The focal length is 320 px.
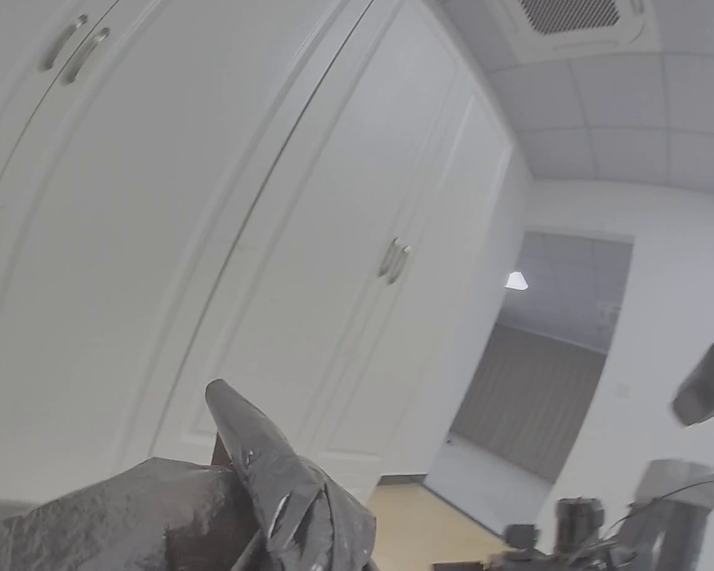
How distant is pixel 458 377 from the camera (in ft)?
8.33

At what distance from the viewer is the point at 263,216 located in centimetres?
59.0

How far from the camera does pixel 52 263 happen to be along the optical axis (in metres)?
0.35

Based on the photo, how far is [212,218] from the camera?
524 millimetres

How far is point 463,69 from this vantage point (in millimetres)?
960

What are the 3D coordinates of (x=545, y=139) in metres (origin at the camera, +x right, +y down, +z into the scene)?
(1.529, -1.207, 2.363)

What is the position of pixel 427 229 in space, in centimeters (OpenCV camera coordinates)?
(20.4, -16.2, 93.3)

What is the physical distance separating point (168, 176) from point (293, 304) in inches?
13.62

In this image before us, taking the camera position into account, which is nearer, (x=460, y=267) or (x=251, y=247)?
(x=251, y=247)

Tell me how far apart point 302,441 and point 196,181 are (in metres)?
0.64

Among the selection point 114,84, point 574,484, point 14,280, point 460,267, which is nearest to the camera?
point 14,280

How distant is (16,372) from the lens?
0.31 meters

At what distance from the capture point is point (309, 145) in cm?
63.6

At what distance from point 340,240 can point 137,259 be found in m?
0.42

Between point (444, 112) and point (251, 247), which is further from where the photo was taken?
point (444, 112)

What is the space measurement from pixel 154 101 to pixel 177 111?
1.63 inches

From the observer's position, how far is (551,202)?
105.18 inches

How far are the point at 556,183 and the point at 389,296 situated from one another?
8.881 ft

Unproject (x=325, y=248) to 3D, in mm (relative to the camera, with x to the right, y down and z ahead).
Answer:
(-67, -81, 701)

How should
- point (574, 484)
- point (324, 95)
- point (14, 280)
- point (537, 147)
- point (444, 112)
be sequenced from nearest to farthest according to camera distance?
point (14, 280) → point (324, 95) → point (444, 112) → point (574, 484) → point (537, 147)

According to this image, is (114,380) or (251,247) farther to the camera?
(251,247)

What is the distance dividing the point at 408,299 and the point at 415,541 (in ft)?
4.61

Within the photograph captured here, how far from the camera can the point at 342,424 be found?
2.704 feet
